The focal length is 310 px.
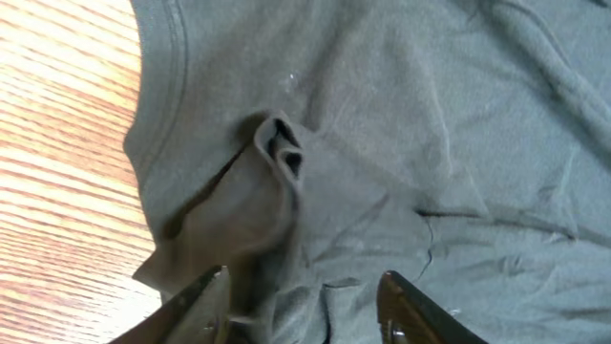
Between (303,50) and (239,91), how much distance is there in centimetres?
4.6

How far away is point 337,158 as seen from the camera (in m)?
0.199

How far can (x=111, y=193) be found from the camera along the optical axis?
0.173 meters

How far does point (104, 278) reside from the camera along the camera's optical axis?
17.6 cm

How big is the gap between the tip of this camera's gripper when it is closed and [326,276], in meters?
0.115

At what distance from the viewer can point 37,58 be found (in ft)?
0.523

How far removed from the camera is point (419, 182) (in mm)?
212

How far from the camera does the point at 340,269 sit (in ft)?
0.676

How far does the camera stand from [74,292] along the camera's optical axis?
6.83 inches

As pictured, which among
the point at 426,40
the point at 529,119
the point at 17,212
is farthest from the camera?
the point at 529,119

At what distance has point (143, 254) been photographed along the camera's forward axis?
180 millimetres

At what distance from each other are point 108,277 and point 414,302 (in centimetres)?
17.9

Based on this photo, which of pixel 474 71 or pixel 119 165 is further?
pixel 474 71

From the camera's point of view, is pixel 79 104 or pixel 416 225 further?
pixel 416 225

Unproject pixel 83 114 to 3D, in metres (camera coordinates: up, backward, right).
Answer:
(0.032, -0.166, -0.121)

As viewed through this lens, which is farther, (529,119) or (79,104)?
(529,119)

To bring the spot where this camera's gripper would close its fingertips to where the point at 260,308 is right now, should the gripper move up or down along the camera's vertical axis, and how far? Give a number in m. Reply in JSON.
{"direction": "down", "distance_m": 0.051}

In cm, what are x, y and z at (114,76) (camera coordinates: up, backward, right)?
(5.2, -16.8, -10.5)

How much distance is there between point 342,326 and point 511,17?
0.809 ft

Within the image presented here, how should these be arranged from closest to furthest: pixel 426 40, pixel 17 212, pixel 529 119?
1. pixel 17 212
2. pixel 426 40
3. pixel 529 119

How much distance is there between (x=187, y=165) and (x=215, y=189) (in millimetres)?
21

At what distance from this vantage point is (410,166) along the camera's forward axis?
209 millimetres

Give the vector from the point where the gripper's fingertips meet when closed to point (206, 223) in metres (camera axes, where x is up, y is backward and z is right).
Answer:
(0.004, -0.088, -0.058)

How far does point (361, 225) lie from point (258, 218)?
0.224 feet

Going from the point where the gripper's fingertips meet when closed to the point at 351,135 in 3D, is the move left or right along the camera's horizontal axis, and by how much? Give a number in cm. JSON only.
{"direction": "right", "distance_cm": 3.0}

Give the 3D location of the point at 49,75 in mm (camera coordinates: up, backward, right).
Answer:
(51, -161, -135)

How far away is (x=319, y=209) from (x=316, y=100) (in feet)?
0.225
